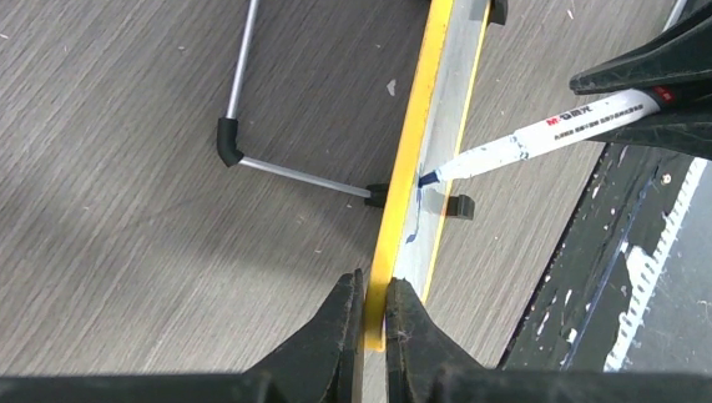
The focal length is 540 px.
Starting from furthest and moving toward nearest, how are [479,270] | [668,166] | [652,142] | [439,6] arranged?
[668,166]
[479,270]
[652,142]
[439,6]

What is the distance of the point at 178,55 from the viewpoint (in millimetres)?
293

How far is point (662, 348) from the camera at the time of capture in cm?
49.3

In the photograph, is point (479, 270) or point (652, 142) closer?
point (652, 142)

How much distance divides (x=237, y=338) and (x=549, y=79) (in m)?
0.303

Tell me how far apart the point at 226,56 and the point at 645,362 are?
448 mm

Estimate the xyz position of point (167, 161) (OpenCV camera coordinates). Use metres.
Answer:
(-0.099, -0.021, 0.290)

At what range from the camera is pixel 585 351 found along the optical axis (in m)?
0.442

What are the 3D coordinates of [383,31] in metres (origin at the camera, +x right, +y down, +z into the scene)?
(0.018, -0.109, 0.351)

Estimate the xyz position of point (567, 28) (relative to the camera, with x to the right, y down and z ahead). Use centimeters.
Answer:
(17.2, -13.9, 43.1)

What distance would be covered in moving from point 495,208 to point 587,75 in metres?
0.217

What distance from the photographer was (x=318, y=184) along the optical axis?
12.97 inches

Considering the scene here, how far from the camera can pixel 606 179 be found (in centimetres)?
45.4

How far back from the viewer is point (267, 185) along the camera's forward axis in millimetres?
316

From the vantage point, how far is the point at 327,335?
97mm

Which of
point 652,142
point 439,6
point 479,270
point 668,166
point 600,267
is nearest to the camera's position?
point 439,6

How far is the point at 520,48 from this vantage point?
407mm

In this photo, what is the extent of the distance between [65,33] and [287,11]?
117mm

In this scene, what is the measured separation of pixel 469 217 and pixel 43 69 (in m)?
0.252

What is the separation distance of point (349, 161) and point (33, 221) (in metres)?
0.173

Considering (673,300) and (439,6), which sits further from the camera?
(673,300)

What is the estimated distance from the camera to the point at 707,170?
1.719ft

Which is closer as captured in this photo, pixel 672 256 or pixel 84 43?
pixel 84 43
